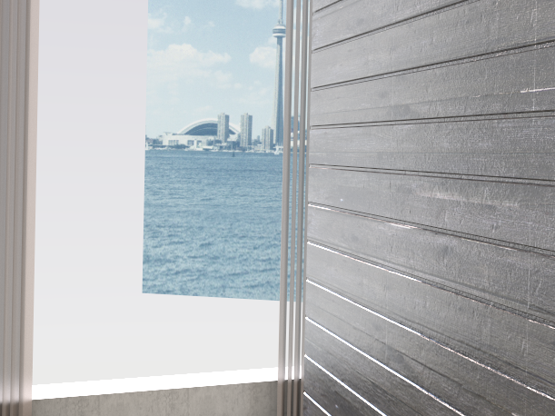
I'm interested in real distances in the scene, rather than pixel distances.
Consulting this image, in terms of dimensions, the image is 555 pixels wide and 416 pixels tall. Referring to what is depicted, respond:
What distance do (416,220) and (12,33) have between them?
1.66 metres

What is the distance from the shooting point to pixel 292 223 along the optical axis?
10.4 ft

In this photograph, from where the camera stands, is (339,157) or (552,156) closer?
(552,156)

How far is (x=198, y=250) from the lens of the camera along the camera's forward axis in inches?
1323

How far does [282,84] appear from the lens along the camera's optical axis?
3237cm

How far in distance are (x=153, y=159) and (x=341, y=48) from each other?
1256 inches

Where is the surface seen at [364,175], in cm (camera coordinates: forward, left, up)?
(223, -24, 9)

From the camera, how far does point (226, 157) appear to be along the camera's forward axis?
1303 inches

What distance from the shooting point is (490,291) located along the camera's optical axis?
1.62m

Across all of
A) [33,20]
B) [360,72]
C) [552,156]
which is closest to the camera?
[552,156]

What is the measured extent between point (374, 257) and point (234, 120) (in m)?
31.0

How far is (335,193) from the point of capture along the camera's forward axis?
2446mm

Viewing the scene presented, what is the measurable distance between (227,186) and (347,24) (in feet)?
101

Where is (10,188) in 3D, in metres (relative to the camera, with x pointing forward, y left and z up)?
(2.85, 0.93, 0.07)

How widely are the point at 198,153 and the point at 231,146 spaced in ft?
4.70

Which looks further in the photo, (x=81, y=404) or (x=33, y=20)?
(x=81, y=404)

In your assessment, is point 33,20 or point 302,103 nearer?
point 33,20

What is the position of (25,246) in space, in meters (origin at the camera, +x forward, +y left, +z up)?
(2.88, 0.88, -0.13)

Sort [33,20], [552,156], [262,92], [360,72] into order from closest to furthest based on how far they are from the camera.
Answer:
[552,156] → [360,72] → [33,20] → [262,92]

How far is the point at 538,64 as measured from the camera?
4.77 feet

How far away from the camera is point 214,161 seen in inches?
1308

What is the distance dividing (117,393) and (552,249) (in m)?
2.09

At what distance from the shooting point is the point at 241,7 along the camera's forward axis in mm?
32553
